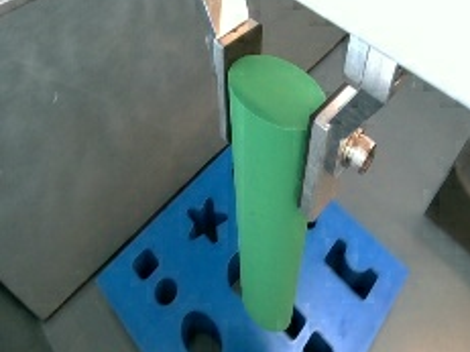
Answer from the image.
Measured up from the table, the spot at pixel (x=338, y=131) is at 26.1 cm.
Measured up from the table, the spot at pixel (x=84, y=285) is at 0.0 cm.
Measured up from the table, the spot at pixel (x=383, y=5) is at 30.3 cm.
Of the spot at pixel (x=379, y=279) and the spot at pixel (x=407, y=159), the spot at pixel (x=379, y=279) is higher.
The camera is 34.1 cm above the table.
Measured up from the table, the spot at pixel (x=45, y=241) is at 4.6 cm.
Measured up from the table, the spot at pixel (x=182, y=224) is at 4.9 cm.
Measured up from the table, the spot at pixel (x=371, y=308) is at 5.0 cm.
